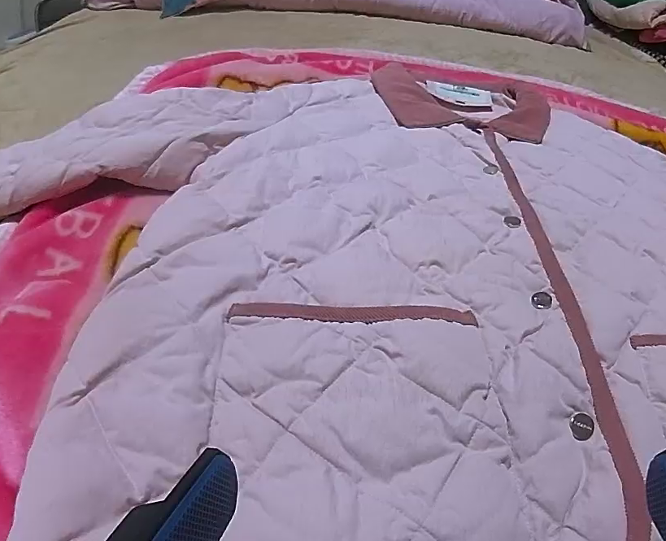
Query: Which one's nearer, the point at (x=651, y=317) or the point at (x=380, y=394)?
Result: the point at (x=380, y=394)
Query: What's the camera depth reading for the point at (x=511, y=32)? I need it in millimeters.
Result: approx. 1214 millimeters
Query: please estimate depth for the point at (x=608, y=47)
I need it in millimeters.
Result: approx. 1342 millimeters
